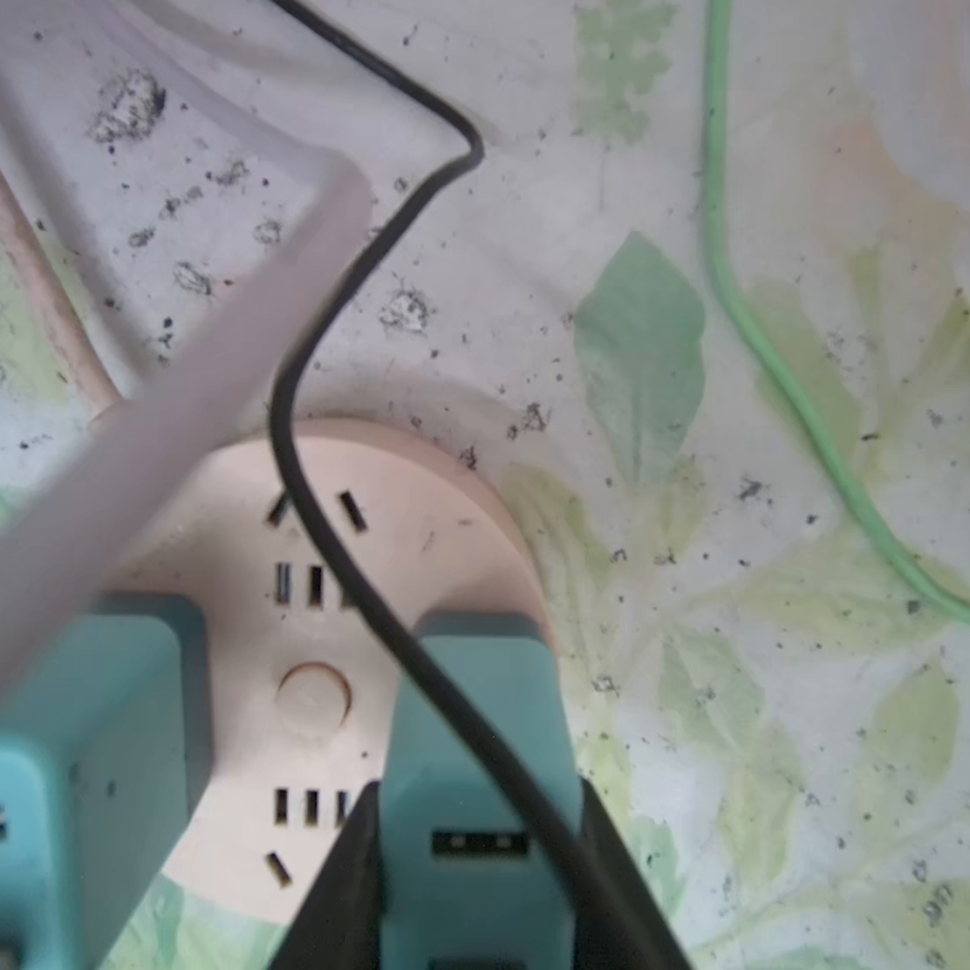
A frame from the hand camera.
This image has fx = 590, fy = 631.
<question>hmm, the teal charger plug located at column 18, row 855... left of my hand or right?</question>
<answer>left</answer>
